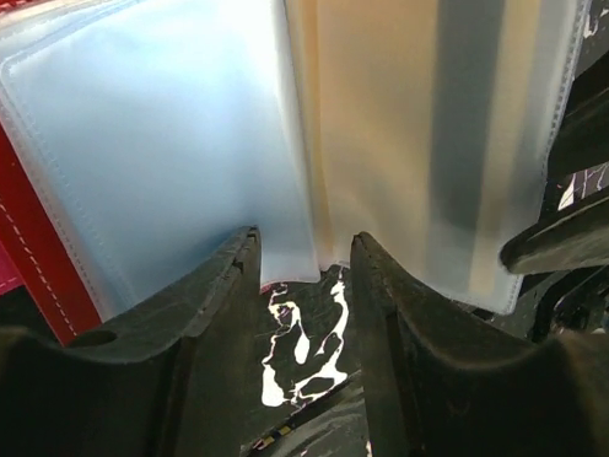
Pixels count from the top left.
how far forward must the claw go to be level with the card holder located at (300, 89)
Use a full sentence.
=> The along-axis distance from the fingertips to the card holder located at (300, 89) works out to 2.2 cm.
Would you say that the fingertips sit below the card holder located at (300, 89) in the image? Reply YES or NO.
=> YES.
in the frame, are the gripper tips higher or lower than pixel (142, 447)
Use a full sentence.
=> In the frame, the gripper tips appear higher than pixel (142, 447).
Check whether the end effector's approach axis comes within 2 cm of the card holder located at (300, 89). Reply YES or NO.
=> NO
